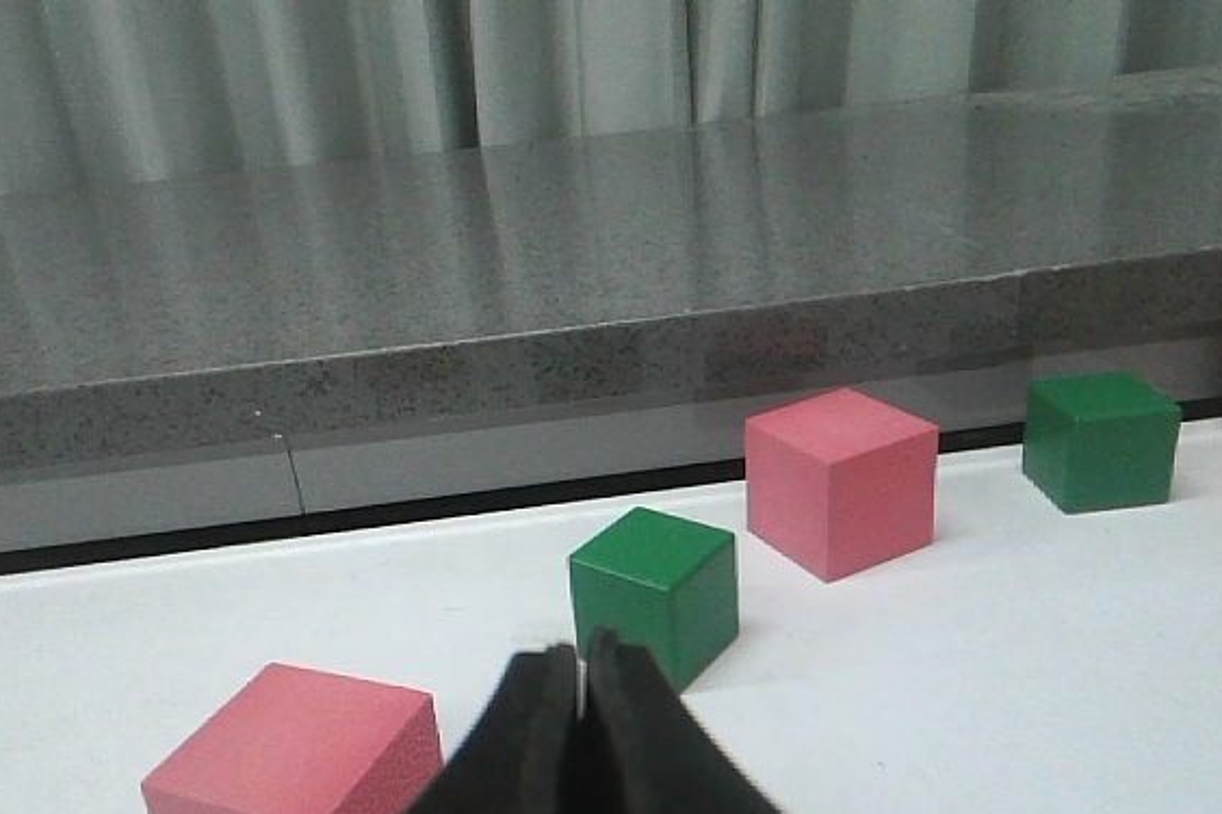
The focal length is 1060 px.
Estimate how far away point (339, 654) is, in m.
0.459
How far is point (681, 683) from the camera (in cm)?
41.4
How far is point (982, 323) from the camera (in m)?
0.536
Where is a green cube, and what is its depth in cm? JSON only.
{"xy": [657, 592], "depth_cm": 39.2}
